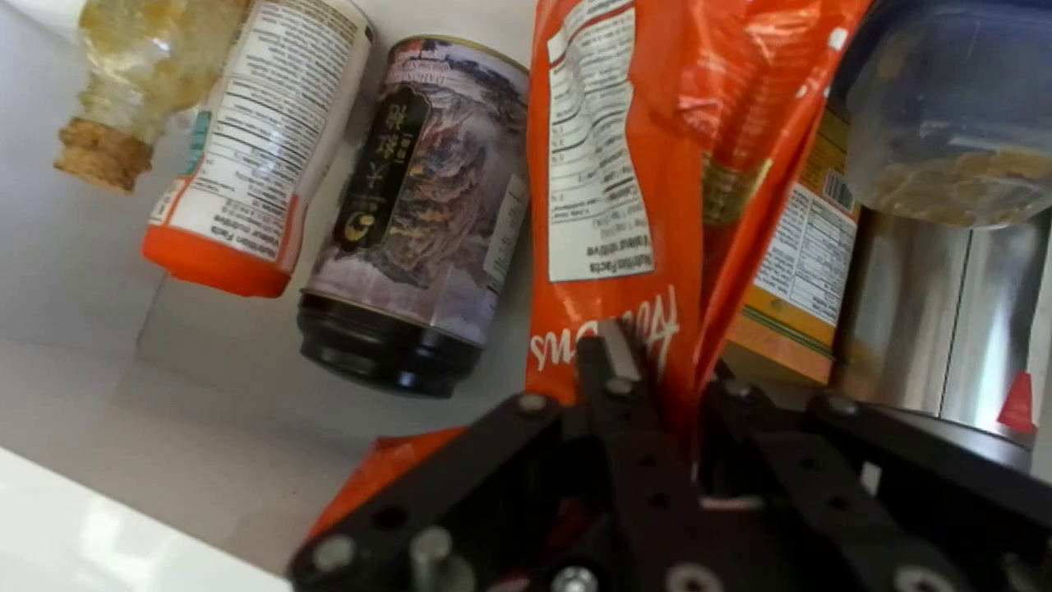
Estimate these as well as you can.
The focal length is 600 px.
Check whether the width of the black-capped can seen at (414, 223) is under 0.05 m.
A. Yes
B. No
B
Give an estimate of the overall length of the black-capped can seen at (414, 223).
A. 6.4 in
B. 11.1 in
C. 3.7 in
A
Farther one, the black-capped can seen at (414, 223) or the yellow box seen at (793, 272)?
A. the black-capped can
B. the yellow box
A
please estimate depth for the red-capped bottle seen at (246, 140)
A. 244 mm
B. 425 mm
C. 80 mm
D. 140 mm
A
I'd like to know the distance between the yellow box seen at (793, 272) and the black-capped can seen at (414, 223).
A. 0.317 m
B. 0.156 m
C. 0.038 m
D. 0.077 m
B
